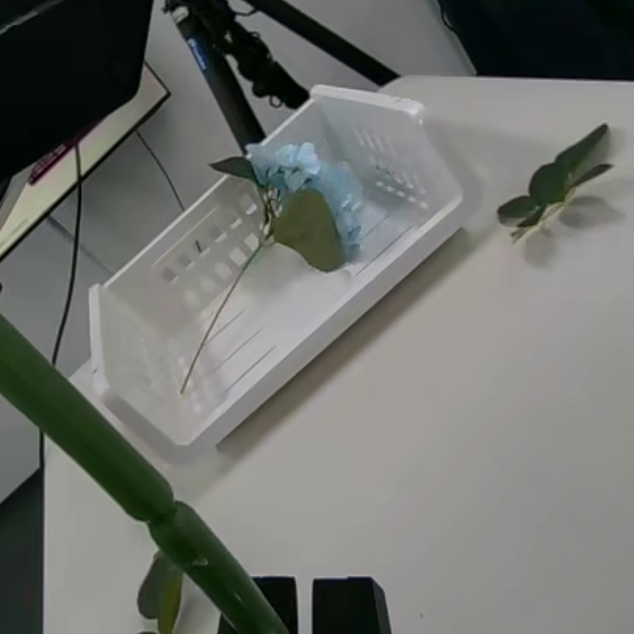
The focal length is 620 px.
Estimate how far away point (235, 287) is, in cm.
74.1
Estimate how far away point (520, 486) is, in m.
0.356
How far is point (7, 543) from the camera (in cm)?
227.2
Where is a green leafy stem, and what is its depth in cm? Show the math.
Position in the image: (550, 188)
Edges: (508, 224), (606, 142)
Span in pixels = √((606 - 508)² + (224 - 142)²) = 128 px
Physical span ≈ 11.1 cm
Distance = focal length · physical span / span in pixels = 620 · 11.1 / 128 = 53.8 cm
